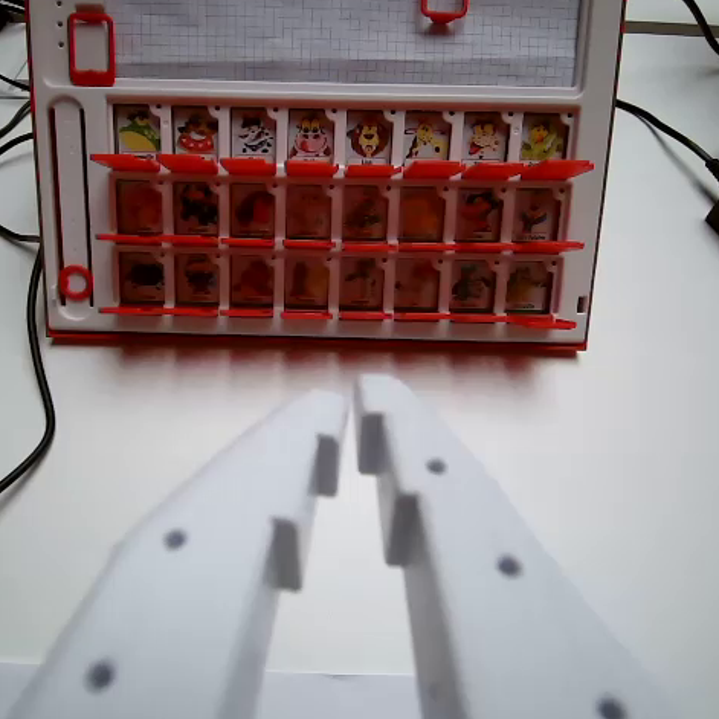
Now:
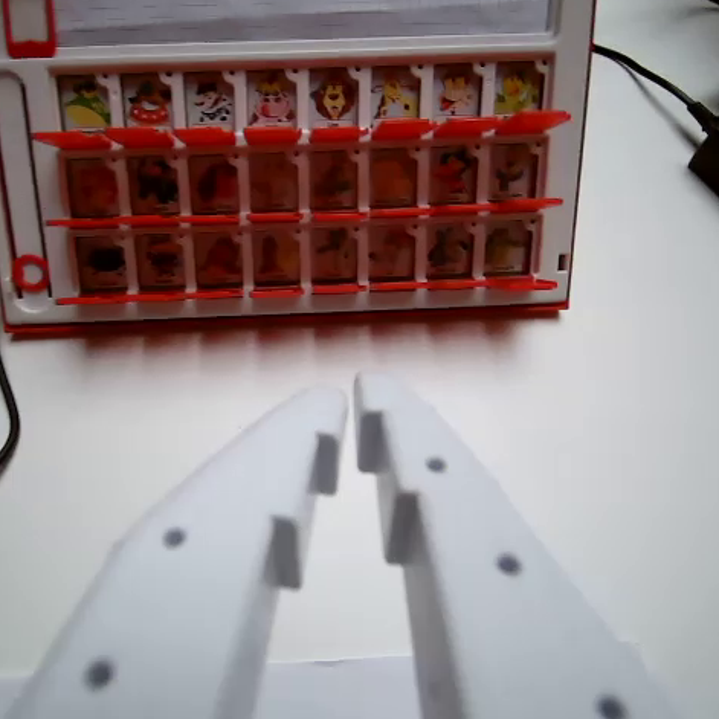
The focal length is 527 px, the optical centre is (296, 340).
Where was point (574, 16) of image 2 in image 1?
[599, 73]
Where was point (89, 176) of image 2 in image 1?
[136, 196]
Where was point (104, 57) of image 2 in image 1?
[158, 89]
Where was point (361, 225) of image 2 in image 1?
[389, 256]
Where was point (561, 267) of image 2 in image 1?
[579, 309]
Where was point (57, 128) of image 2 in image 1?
[110, 151]
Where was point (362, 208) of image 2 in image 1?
[391, 240]
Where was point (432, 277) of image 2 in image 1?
[455, 310]
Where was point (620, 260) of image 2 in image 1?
[637, 305]
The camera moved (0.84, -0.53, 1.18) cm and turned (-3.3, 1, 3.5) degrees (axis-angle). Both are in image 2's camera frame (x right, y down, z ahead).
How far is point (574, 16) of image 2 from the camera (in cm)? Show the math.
In image 1: (599, 73)
Lens distortion: small
With the camera's turn undone = (599, 73) rotated by (3.3, -1, -3.5) degrees = (578, 18)
Shift in x = 578 − 574 = 4 px, too small to triangulate
Depth ≈ 25.8 cm
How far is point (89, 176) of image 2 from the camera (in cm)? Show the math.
In image 1: (136, 196)
Lens distortion: small
With the camera's turn undone = (136, 196) rotated by (3.3, -1, -3.5) degrees = (113, 173)
Shift in x = 113 − 89 = 24 px
Pixels from centre = 113 − 296 = -183 px
Depth = (focal length × move right − pixels from centre × move ahead) ÷ shift = (527 × 0.84 − (-183) × 1.18) ÷ 24 = (442.68 − (-215.94)) ÷ 24 = 658.62 ÷ 24 = 27.4 cm
